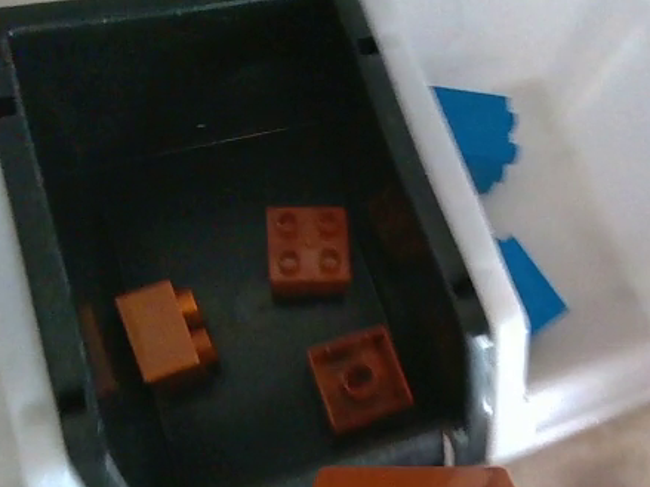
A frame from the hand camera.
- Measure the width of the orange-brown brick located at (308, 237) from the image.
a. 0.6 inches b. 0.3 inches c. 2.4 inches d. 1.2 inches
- d
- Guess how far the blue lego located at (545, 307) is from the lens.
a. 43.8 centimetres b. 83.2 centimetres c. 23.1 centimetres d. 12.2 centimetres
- c
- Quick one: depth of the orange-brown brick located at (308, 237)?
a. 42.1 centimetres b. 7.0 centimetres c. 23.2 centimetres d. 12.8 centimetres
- c
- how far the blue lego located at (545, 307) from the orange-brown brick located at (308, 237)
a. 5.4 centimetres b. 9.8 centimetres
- b
